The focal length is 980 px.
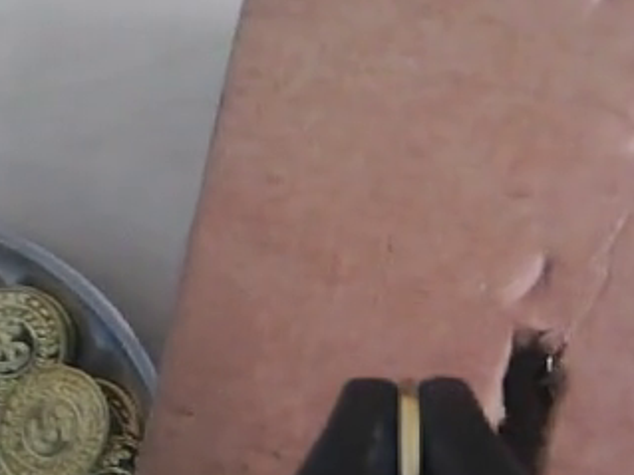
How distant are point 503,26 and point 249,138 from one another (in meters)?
0.05

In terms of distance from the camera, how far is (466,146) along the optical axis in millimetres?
173

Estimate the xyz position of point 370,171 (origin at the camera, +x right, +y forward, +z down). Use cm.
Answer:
(1.0, 17.6, -1.2)

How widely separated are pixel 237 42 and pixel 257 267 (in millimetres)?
43

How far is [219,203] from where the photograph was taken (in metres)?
0.18

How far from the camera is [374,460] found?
0.314 ft

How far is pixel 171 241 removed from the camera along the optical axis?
30.6 cm

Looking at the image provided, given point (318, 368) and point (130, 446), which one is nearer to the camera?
point (318, 368)

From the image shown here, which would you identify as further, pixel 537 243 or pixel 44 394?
pixel 44 394

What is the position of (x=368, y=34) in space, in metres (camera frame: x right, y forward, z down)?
(0.010, 0.180, -0.038)

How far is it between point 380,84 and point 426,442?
0.09m

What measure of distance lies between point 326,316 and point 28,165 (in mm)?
177

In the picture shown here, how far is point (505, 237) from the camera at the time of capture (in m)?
0.17

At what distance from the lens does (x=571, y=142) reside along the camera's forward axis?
0.17 metres

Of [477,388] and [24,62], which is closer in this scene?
[477,388]

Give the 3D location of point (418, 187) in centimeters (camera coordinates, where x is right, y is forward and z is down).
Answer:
(1.8, 17.4, -0.9)

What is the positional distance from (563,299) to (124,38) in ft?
0.66

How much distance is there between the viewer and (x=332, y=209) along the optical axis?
0.18 metres

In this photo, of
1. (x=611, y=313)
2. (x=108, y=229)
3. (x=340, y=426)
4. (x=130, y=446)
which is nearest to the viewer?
(x=340, y=426)

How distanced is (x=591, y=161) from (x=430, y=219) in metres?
0.03

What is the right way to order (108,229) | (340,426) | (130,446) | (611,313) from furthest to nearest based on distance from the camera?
1. (108,229)
2. (130,446)
3. (611,313)
4. (340,426)

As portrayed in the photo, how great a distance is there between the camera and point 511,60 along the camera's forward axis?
0.571 feet

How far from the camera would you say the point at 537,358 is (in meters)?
0.17
